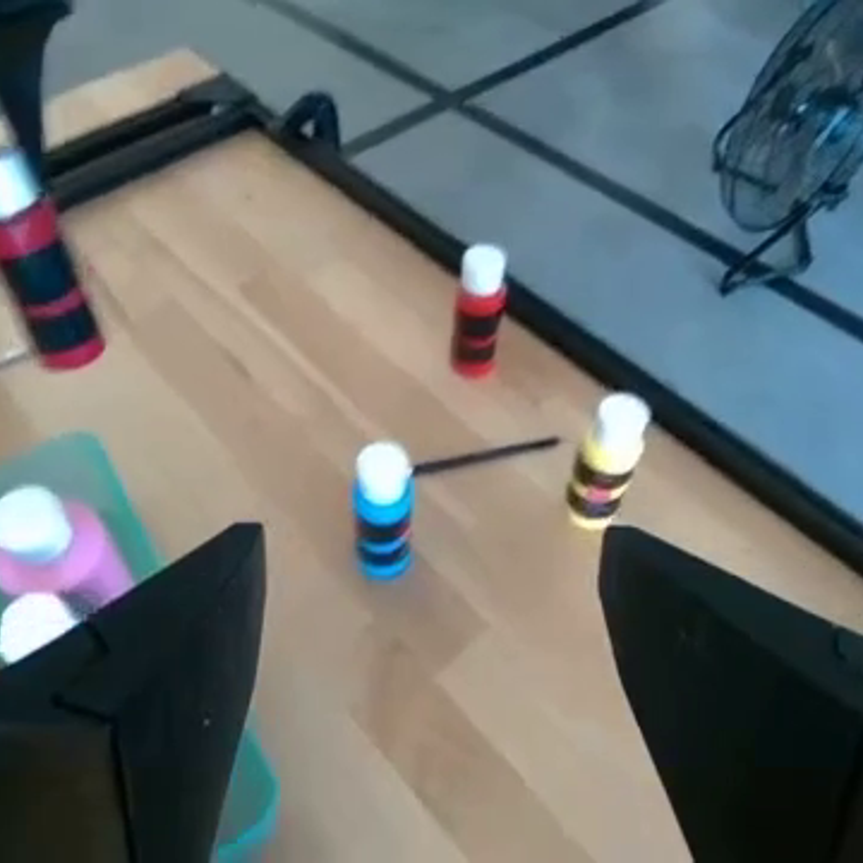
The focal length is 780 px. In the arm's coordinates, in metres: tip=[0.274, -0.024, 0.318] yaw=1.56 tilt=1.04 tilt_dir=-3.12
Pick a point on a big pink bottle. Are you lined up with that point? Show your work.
Big pink bottle: at (53, 554)
Spot straight below the gripper: below the picture
Gap right in the picture ≈ -0.149 m
Gap up in the picture ≈ 0.104 m
Picture right, in the arm's axes = (cos(yaw), sin(yaw)) = (cos(1.56), sin(1.56)) = (0.011, 1.000)
Picture up, in the arm's axes = (-sin(yaw), cos(yaw)) = (-1.000, 0.011)
Move = gap right × picture right + gap up × picture up = -0.149 × (0.011, 1.000) + 0.104 × (-1.000, 0.011) = (-0.106, -0.148) m
Target = tip + move = (0.274, -0.024) + (-0.106, -0.148) = (0.168, -0.172) m
Distance to move = √((-0.106)² + (-0.148)²) = 0.182 m
Lined up (within 0.02 m)? 0.182 ≥ 0.02, so no
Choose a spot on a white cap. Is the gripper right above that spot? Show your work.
White cap: at (27, 516)
Spot straight below the gripper: below the picture
Gap right in the picture ≈ -0.158 m
Gap up in the picture ≈ 0.115 m
Picture right, in the arm's axes = (cos(yaw), sin(yaw)) = (cos(1.56), sin(1.56)) = (0.011, 1.000)
Picture up, in the arm's axes = (-sin(yaw), cos(yaw)) = (-1.000, 0.011)
Move = gap right × picture right + gap up × picture up = -0.158 × (0.011, 1.000) + 0.115 × (-1.000, 0.011) = (-0.117, -0.157) m
Target = tip + move = (0.274, -0.024) + (-0.117, -0.157) = (0.157, -0.181) m
Distance to move = √((-0.117)² + (-0.157)²) = 0.196 m
Lined up (within 0.02 m)? 0.196 ≥ 0.02, so no
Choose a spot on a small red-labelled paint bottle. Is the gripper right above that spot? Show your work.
Small red-labelled paint bottle: at (480, 298)
Spot straight below the gripper: below the picture
Gap right in the picture ≈ 0.050 m
Gap up in the picture ≈ 0.337 m
Picture right, in the arm's axes = (cos(yaw), sin(yaw)) = (cos(1.56), sin(1.56)) = (0.011, 1.000)
Picture up, in the arm's axes = (-sin(yaw), cos(yaw)) = (-1.000, 0.011)
Move = gap right × picture right + gap up × picture up = 0.050 × (0.011, 1.000) + 0.337 × (-1.000, 0.011) = (-0.336, 0.054) m
Target = tip + move = (0.274, -0.024) + (-0.336, 0.054) = (-0.062, 0.030) m
Distance to move = √((-0.336)² + 0.054²) = 0.340 m
Lined up (within 0.02 m)? 0.340 ≥ 0.02, so no
